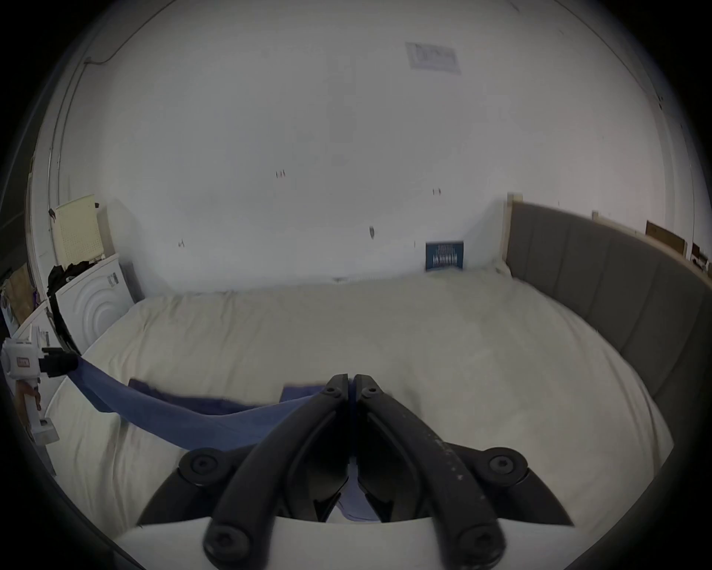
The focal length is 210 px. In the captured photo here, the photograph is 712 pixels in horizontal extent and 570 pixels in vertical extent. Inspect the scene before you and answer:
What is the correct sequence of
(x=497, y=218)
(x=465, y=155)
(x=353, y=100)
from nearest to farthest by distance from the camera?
(x=353, y=100) < (x=465, y=155) < (x=497, y=218)

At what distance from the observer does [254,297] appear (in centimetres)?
76.1

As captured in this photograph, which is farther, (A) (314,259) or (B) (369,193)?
(A) (314,259)

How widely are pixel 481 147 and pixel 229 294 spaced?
4.046 ft

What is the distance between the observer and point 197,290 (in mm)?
929

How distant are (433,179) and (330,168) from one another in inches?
15.68

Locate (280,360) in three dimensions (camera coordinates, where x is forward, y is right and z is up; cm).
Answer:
(43.9, -17.1, -16.9)

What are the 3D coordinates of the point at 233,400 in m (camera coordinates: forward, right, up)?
(0.331, -0.243, -0.227)

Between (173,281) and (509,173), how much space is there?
1809mm

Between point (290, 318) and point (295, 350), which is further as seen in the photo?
point (290, 318)

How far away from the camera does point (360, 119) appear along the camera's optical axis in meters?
0.629

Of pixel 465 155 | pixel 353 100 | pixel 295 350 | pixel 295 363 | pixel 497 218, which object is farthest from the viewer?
pixel 497 218

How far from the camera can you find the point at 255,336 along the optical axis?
20.76 inches

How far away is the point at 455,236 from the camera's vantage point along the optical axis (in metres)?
0.810

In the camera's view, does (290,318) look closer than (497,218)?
Yes

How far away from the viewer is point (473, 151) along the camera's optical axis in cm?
65.6

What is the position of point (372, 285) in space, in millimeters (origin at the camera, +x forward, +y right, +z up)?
(765, 61, 0)

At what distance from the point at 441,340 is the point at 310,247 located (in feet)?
2.032

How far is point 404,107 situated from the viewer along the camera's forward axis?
0.599 meters

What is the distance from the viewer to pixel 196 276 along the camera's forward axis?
899 mm

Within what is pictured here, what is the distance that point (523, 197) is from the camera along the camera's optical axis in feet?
2.332

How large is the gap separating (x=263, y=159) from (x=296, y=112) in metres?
0.227

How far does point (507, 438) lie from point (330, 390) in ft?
1.058
